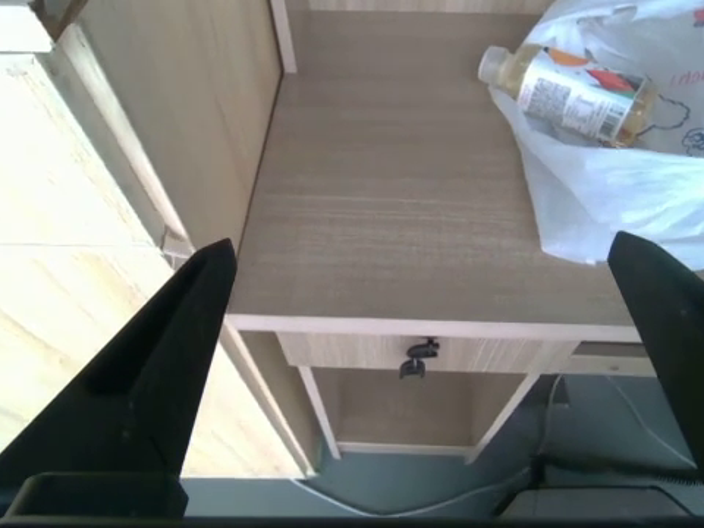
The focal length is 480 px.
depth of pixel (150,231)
29.4 centimeters
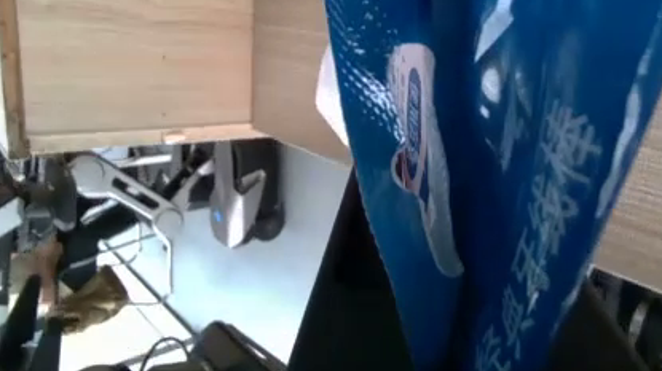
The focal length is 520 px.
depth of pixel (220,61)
63.1 centimeters
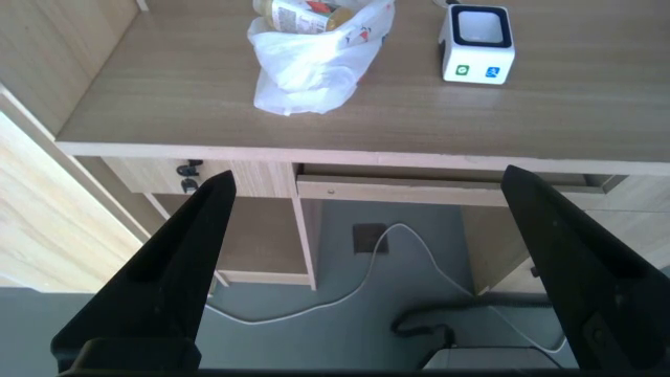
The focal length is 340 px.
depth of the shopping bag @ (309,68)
40.0 centimeters
